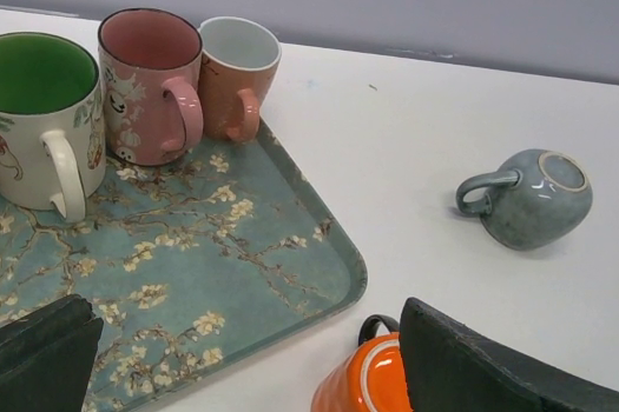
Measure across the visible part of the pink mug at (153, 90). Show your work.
Real size ≈ 13.5 cm
Edge pixels: (147, 8), (160, 163)
Apparent size = sqrt((160 - 147)^2 + (163 - 8)^2) = 156 px
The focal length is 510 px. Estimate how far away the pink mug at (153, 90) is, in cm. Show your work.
Depth = focal length * real size / apparent size = 510 * 13.5 / 156 = 44.1 cm
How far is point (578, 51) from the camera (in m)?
0.744
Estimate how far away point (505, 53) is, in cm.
73.8
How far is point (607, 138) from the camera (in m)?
0.704
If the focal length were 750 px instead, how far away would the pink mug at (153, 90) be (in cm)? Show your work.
Depth = focal length * real size / apparent size = 750 * 13.5 / 156 = 64.9 cm
